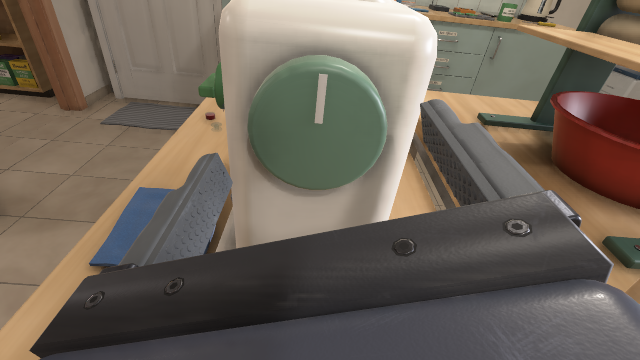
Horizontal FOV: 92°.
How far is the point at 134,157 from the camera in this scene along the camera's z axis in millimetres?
1829

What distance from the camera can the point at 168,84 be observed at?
7.986ft

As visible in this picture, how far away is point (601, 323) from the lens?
0.135 ft

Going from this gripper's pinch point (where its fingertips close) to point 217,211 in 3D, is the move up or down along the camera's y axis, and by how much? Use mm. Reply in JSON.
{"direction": "down", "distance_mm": 32}

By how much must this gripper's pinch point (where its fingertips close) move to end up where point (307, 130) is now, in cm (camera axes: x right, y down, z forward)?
(-0.6, -0.9, 0.9)

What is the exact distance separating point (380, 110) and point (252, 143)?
70 millimetres

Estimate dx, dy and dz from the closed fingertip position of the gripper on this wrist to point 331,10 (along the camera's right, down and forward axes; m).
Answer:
(0.007, -0.070, 0.004)

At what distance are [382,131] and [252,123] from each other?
6.9cm

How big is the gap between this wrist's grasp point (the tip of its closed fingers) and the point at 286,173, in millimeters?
34

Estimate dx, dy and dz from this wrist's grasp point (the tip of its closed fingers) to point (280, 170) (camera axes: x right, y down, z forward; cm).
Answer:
(-2.2, 1.1, 2.4)

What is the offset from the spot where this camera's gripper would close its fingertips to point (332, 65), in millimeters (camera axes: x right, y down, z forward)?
(7, -37, -8)

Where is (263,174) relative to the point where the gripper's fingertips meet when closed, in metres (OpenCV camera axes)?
(-0.037, 0.013, 0.051)

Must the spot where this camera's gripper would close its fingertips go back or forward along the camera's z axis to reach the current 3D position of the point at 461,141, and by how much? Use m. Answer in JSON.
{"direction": "back", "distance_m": 0.049}

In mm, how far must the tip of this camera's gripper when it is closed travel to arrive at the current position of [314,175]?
30

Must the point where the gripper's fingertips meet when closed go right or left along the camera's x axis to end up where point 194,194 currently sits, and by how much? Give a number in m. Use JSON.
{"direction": "left", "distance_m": 0.051}

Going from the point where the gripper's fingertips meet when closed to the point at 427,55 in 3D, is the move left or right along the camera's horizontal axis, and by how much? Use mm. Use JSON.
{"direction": "right", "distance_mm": 58}

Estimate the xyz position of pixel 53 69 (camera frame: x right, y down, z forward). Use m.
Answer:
(-1.771, -0.734, 2.065)

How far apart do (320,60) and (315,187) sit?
0.236ft

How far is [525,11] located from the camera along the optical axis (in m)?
2.017

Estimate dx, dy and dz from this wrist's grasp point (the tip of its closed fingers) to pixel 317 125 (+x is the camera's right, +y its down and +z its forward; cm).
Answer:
(-0.1, -1.2, 0.8)
